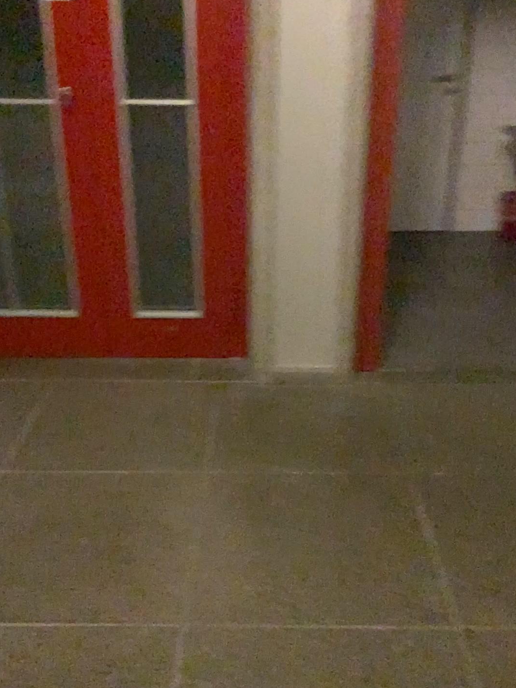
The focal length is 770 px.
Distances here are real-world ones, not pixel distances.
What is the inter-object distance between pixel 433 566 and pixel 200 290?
1.63 m

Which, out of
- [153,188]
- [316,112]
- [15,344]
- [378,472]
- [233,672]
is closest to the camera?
[233,672]

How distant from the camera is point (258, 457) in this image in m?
2.61

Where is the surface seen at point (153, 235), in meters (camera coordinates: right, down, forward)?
(-0.43, -0.45, 3.21)

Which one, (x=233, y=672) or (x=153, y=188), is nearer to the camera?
(x=233, y=672)

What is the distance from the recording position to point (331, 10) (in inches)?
104

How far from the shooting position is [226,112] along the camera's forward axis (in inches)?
117

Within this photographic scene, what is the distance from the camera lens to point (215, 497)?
239 cm

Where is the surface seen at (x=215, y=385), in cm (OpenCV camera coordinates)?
(-17, 16, 310)

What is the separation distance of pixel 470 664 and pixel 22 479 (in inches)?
57.4

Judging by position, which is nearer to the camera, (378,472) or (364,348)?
(378,472)

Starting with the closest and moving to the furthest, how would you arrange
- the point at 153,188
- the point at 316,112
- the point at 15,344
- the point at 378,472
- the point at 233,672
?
1. the point at 233,672
2. the point at 378,472
3. the point at 316,112
4. the point at 153,188
5. the point at 15,344

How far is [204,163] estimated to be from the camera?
307 cm

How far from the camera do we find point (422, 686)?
5.62 ft

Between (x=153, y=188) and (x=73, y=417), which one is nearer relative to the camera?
(x=73, y=417)

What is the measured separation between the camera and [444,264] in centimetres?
462

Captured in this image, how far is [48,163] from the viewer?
3080 millimetres

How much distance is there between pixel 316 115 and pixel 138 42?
757 millimetres

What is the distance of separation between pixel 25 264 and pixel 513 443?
6.80ft

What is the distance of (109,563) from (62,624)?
0.24m

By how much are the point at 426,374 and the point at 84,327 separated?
1.47 metres

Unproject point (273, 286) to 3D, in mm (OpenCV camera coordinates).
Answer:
(60, -224, 3011)

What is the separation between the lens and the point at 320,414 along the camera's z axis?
114 inches
